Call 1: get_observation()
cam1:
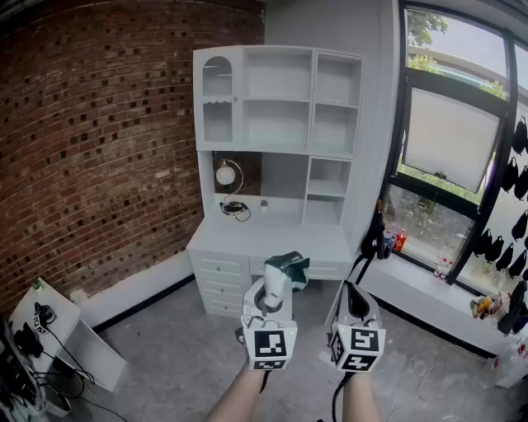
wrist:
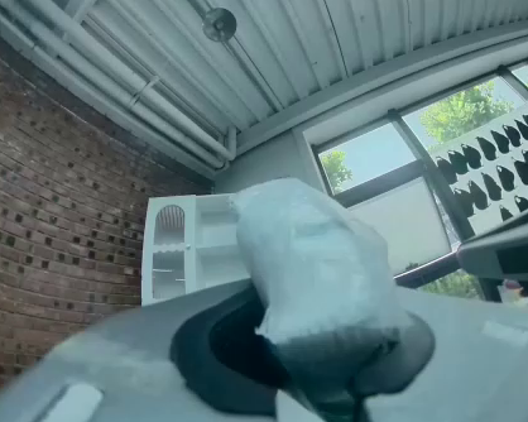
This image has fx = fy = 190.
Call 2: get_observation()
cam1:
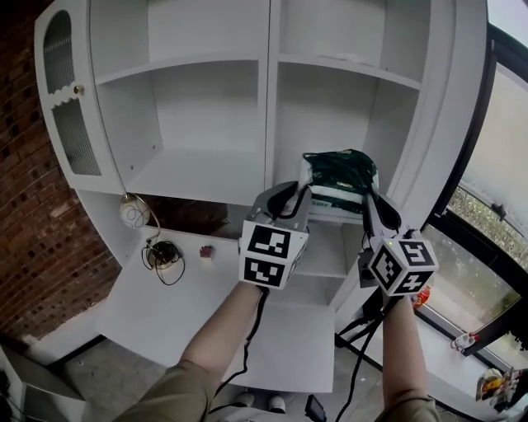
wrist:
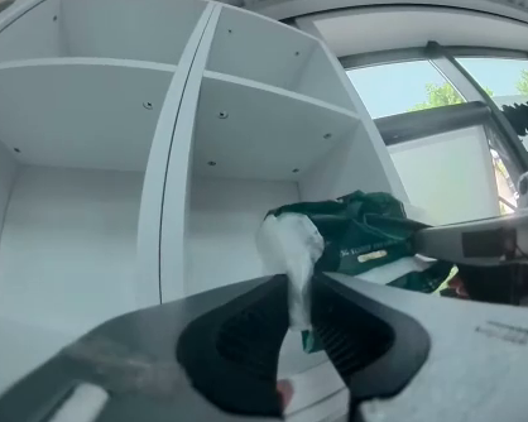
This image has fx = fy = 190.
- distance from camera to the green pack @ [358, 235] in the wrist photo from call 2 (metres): 0.13
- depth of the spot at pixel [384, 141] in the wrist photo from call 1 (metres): 1.58
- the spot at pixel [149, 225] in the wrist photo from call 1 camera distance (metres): 1.07
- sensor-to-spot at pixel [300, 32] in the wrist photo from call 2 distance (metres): 0.34
